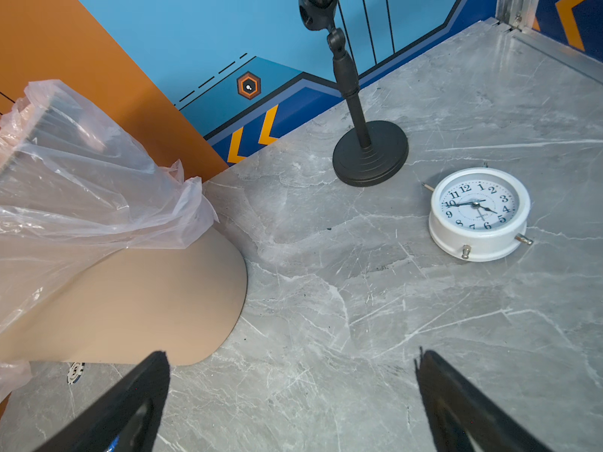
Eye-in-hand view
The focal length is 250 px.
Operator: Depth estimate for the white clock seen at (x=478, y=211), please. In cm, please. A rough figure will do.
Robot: 26 centimeters.
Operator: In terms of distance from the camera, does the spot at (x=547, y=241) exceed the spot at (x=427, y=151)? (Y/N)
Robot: N
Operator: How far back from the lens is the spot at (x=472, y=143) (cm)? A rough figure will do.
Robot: 34 centimeters or so.
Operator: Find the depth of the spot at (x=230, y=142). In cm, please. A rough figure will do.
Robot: Roughly 53 centimeters from the viewpoint.
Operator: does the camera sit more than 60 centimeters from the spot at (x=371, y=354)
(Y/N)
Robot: N
